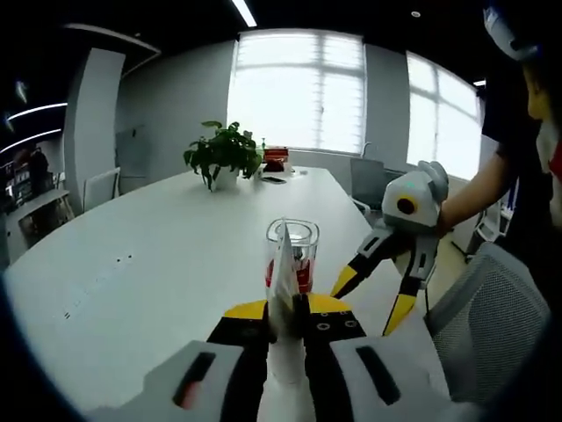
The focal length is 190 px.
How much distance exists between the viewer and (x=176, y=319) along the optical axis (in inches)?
7.99

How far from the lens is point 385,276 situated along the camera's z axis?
1.057ft

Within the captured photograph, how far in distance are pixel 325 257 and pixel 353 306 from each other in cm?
14.6

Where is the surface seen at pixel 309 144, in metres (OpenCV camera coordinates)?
(0.302, -0.823, 2.214)

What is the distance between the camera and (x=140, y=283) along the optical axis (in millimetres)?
247

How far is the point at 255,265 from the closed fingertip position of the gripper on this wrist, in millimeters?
241

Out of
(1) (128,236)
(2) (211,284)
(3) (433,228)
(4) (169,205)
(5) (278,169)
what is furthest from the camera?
(5) (278,169)

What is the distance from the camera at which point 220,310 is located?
0.778 feet

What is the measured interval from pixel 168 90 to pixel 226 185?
2.520 meters

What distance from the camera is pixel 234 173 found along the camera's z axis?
866mm

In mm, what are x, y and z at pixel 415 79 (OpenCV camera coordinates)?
(1883, -1887, 1658)

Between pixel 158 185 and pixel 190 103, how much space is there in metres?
1.859

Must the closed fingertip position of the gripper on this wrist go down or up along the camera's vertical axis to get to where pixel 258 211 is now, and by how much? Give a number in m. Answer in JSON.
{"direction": "up", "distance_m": 0.047}

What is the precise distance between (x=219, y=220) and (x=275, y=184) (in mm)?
529

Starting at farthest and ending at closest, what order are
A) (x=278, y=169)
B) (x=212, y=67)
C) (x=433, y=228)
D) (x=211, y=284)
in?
(x=212, y=67), (x=278, y=169), (x=211, y=284), (x=433, y=228)

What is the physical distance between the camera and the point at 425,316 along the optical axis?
207mm

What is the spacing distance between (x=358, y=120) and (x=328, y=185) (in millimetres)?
1557

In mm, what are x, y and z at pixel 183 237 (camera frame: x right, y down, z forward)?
(-259, 70, 421)

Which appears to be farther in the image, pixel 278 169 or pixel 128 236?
pixel 278 169

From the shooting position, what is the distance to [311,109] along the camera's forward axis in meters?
2.062

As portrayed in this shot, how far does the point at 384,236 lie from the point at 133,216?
2.410 ft

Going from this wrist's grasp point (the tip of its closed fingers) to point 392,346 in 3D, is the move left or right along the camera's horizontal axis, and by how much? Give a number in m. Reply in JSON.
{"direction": "right", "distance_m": 0.042}

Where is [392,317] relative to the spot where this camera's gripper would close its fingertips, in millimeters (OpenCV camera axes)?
(110, 57, 16)

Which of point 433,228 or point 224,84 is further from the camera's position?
point 224,84

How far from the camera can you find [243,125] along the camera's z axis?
7.189ft

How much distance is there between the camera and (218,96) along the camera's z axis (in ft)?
6.632

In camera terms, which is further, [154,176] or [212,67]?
[154,176]
